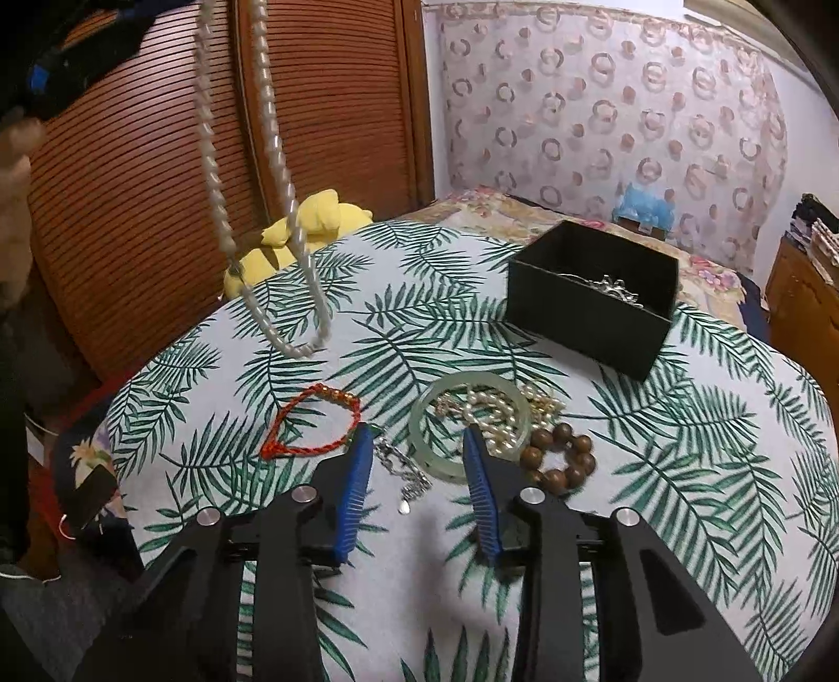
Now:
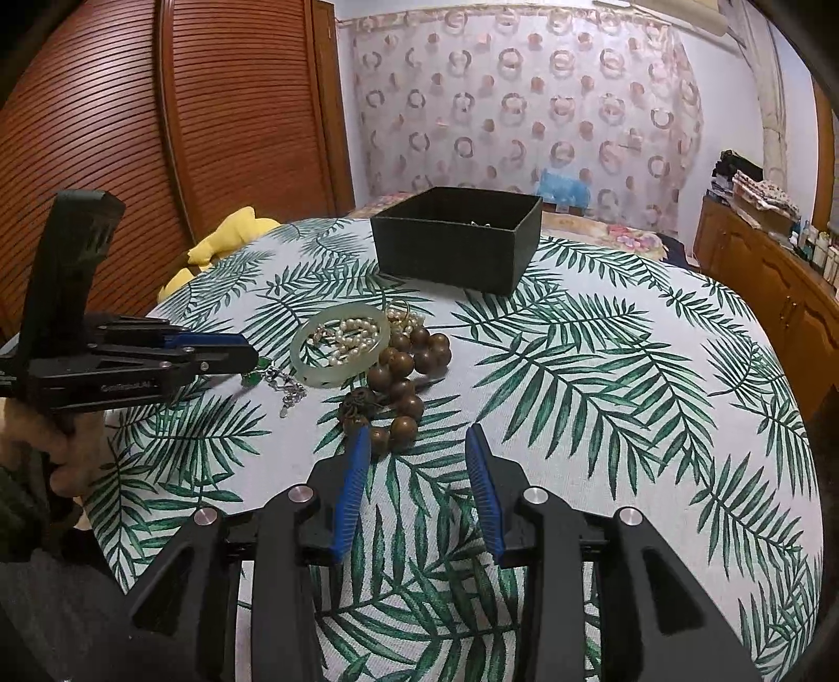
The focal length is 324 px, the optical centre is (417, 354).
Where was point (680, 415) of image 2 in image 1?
[762, 540]
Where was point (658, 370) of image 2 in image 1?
[756, 490]
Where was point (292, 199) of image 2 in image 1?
[374, 181]
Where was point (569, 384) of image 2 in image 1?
[689, 505]
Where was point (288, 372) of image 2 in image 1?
[406, 450]
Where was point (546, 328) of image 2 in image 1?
[675, 431]
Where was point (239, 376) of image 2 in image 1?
[339, 441]
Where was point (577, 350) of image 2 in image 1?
[699, 463]
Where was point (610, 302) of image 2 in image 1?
[727, 399]
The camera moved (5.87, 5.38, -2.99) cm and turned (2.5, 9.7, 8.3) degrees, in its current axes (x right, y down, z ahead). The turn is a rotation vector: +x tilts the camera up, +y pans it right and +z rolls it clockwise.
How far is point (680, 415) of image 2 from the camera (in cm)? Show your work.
Same point in image 1: (762, 540)
Lens distortion: too large to triangulate
Depth ≈ 14.4 cm
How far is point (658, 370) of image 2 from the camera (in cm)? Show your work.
Same point in image 1: (756, 490)
Lens distortion: too large to triangulate
Depth ≈ 17.3 cm
